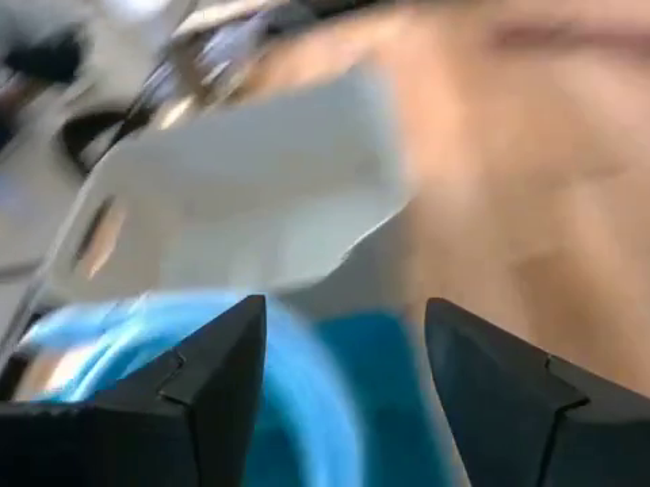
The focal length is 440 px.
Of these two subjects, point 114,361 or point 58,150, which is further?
point 58,150

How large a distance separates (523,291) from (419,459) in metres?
0.118

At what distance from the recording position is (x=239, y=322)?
8.7 cm

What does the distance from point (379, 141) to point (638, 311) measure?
0.163m

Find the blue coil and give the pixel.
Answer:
(96, 344)

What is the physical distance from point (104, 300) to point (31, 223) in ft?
7.970

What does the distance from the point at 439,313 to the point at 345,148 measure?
8.47 inches

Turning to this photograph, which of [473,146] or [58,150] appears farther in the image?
[58,150]

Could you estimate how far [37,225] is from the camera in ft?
7.253

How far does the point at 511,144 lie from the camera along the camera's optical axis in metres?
0.305

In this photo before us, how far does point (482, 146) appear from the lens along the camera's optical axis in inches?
12.30

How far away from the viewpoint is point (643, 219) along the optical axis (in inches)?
9.34

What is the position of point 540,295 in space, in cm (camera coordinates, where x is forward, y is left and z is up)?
(22.7, -11.1, -2.7)

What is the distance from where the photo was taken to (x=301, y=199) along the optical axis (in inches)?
12.87

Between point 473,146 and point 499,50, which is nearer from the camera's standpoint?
point 473,146

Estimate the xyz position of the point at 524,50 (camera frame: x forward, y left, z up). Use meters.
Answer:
(0.371, -0.168, 0.162)

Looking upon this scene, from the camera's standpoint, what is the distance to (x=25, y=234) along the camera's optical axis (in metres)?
2.178

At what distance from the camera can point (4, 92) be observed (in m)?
3.242
